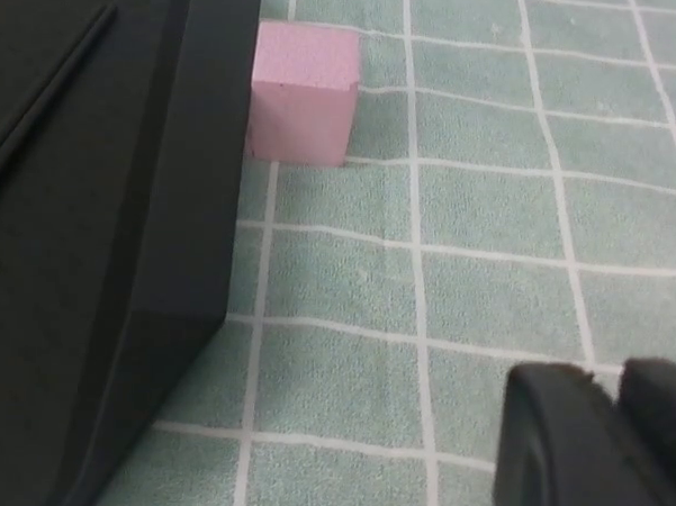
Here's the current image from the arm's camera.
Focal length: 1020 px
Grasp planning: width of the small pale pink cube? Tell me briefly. roughly 3.3 cm
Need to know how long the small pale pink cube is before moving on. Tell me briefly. It's about 4.7 cm long.
